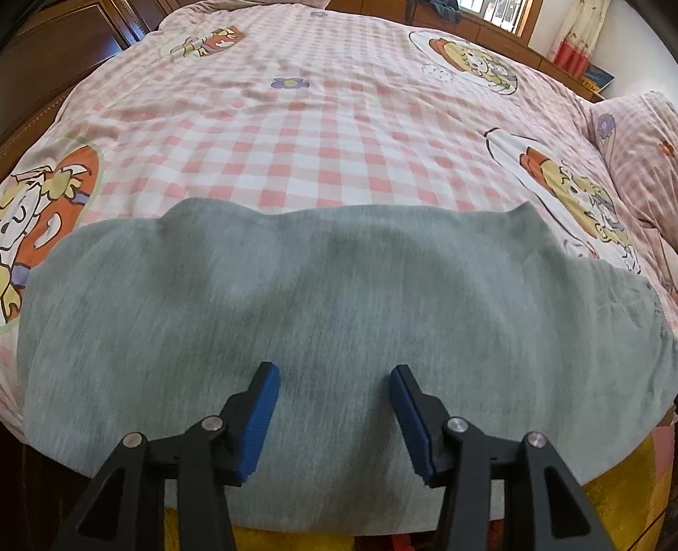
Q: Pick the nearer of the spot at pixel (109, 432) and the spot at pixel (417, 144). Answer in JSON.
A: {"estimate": "spot at pixel (109, 432)"}
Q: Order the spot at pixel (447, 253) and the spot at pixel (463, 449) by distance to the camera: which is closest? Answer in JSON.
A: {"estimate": "spot at pixel (463, 449)"}
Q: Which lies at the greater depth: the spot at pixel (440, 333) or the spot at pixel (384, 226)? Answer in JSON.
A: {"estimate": "spot at pixel (384, 226)"}
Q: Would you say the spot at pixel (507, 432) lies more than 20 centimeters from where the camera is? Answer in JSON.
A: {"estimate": false}
